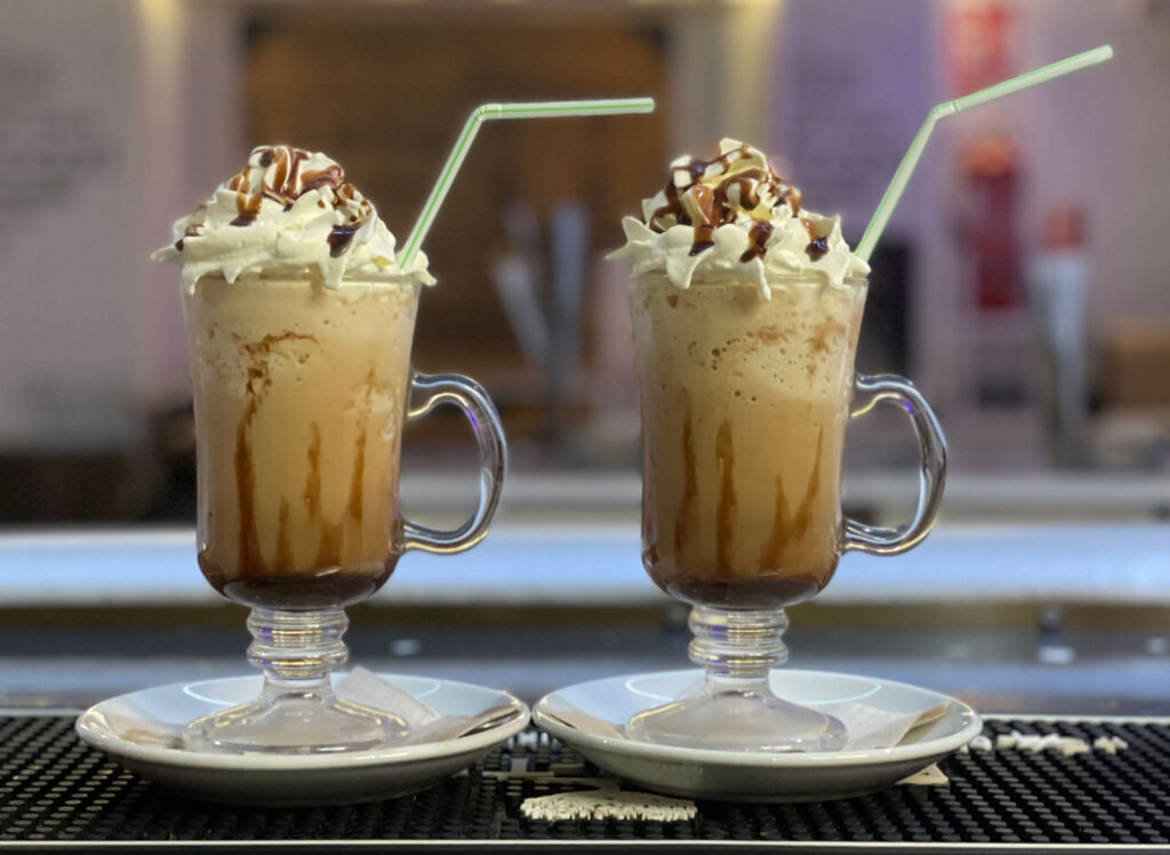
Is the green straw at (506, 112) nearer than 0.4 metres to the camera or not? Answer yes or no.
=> no
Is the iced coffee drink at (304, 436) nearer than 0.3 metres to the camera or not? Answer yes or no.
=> no
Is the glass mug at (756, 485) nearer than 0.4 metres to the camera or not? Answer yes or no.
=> no
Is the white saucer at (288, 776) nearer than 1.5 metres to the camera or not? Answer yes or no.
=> yes
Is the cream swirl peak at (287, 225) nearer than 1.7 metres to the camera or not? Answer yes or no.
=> yes
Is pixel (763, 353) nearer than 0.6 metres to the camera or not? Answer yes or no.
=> no
